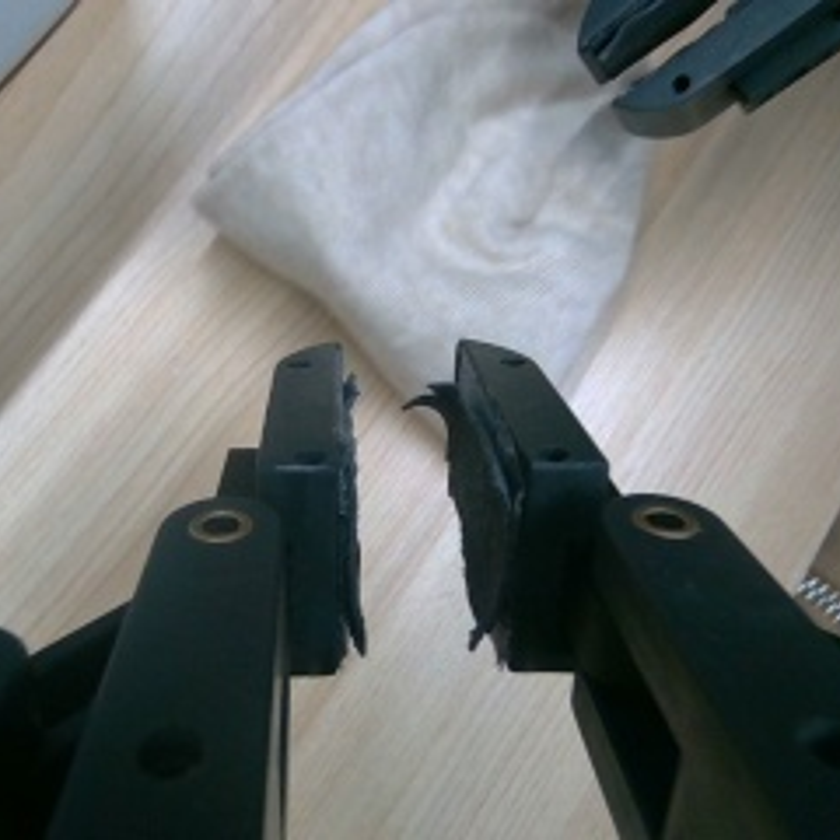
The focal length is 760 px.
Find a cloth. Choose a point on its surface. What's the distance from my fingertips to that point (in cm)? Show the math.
Where the fingertips would meet: pixel (380, 387), depth ≈ 10.8 cm
Cloth: pixel (432, 183), depth ≈ 15.9 cm
Forward = object depth - fingertip depth = 15.9 - 10.8 = 5.1 cm
Right of the fingertips ≈ 1.3 cm
Down from the fingertips ≈ -4.5 cm
Distance = √(forward² + right² + down²) = √(5.1² + 1.3² + (-4.5)²) = 6.9 cm
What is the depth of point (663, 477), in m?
0.185
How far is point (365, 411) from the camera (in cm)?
17.5
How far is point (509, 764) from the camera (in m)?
0.169
